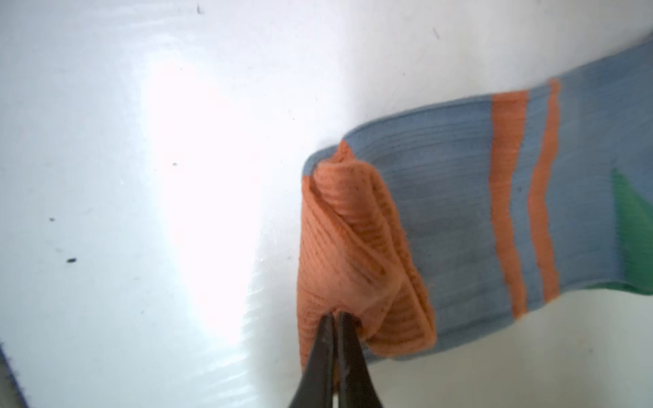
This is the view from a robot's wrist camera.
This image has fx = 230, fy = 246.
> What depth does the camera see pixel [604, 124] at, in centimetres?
around 11.2 centimetres
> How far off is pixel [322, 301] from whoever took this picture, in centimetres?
around 8.5 centimetres
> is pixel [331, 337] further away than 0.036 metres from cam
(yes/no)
yes
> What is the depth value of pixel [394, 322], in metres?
around 0.085 metres
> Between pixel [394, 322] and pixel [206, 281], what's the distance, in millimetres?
around 75 millimetres
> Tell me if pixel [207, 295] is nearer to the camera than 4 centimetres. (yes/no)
no
